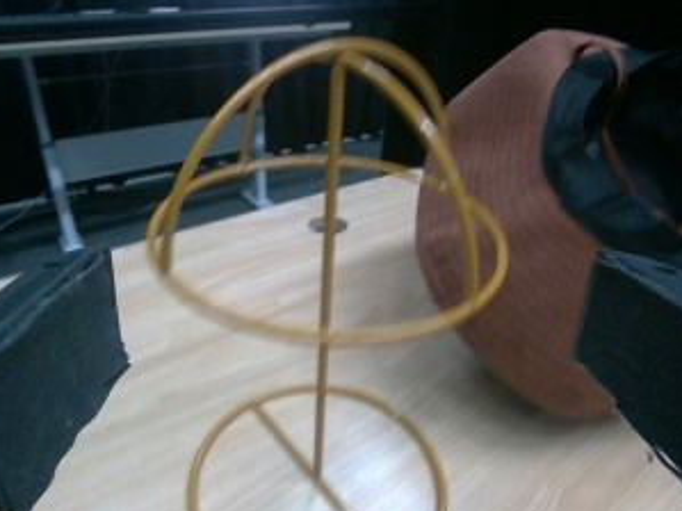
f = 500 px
pixel of the table = (195, 414)
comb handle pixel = Not in the image
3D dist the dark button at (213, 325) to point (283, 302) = Not in this picture
